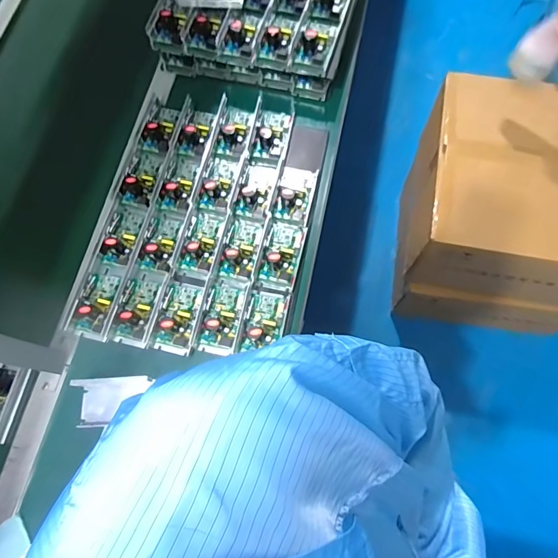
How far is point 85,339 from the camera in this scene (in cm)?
74.1

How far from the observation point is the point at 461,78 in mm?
1055

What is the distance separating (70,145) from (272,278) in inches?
23.86

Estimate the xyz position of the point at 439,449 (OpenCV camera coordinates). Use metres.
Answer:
(0.166, 0.177, 0.417)

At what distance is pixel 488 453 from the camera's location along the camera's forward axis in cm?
136.8

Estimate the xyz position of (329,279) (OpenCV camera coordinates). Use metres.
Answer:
(0.197, 0.000, 1.580)

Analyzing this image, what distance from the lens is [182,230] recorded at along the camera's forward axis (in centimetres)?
76.6

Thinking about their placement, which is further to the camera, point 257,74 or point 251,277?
point 257,74

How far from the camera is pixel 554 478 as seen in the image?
1272 millimetres

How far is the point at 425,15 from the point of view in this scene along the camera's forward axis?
5.893ft

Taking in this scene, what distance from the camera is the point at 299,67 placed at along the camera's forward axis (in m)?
0.833

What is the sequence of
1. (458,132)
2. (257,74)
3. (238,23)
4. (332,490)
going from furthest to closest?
(458,132) → (257,74) → (238,23) → (332,490)

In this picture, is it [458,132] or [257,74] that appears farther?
[458,132]

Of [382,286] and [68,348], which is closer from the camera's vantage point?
[68,348]

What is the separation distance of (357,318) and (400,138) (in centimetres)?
77.9

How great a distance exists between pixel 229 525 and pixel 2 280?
97.2cm

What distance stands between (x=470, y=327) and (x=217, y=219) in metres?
1.045

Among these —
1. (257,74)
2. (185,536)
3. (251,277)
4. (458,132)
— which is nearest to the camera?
(185,536)

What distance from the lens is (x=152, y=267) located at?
780 mm

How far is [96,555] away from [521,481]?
1.539m

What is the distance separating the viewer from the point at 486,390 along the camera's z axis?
1.403 metres

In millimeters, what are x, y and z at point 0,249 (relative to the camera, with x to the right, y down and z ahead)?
(-613, -65, 903)

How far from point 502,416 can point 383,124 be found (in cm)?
121.5
